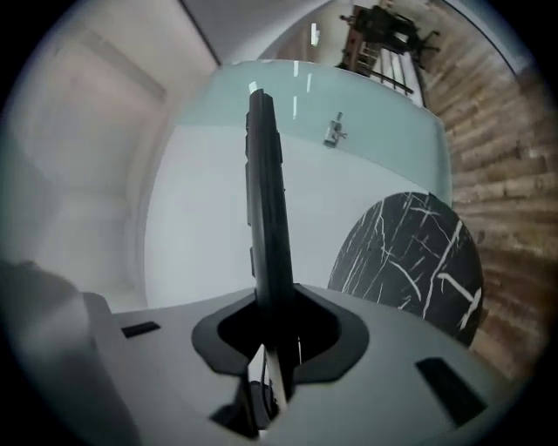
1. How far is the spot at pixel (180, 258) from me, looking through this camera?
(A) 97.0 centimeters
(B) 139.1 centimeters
(A) 97.0 centimeters
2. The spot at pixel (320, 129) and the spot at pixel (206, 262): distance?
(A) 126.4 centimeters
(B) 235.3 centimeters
(A) 126.4 centimeters
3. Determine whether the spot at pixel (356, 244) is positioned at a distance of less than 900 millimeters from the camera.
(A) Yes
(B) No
(A) Yes
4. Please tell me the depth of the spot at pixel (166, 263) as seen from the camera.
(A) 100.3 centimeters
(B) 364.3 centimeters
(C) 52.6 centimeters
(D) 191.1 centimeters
(A) 100.3 centimeters
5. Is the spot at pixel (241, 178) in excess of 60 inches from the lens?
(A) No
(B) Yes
(A) No
